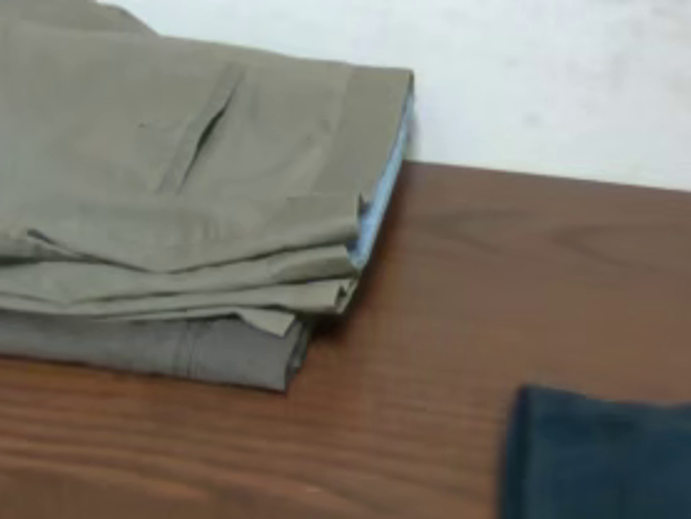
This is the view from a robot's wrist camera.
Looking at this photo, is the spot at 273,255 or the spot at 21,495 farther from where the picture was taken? spot at 273,255
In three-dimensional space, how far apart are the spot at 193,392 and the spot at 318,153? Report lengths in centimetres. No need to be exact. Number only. 18
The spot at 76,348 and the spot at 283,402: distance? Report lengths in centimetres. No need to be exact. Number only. 10
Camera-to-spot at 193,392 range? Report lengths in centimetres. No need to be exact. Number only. 38
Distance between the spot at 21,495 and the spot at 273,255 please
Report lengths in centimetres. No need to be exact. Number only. 15
